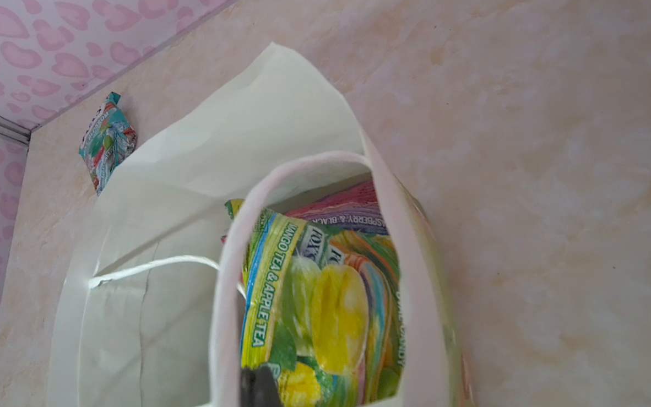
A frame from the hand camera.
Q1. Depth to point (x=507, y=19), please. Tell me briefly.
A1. 40.3 cm, roughly.

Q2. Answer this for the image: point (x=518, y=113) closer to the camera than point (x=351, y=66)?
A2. yes

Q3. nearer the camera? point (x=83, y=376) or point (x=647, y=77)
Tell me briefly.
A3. Point (x=83, y=376), I think.

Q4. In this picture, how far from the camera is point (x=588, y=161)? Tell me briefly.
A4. Roughly 35.1 cm from the viewpoint.

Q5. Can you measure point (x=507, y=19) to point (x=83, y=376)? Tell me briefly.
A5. Around 46.0 cm.

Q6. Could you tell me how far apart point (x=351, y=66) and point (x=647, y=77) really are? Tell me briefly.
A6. Roughly 25.4 cm in a straight line.

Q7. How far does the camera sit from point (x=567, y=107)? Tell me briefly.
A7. Approximately 36.6 cm.

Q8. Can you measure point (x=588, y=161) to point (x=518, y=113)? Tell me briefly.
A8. About 6.4 cm apart.

